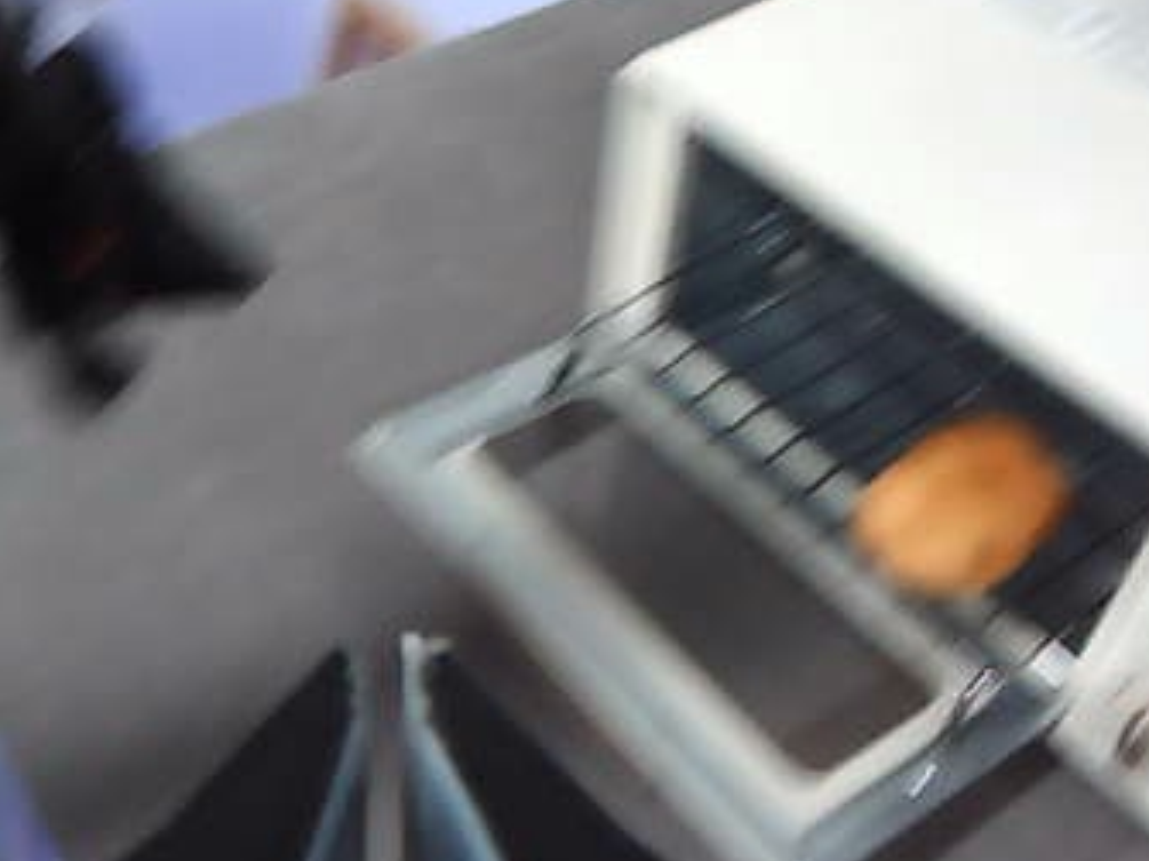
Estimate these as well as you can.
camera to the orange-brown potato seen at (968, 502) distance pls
61.0 centimeters from the camera.
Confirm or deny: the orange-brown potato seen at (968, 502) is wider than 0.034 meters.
Yes
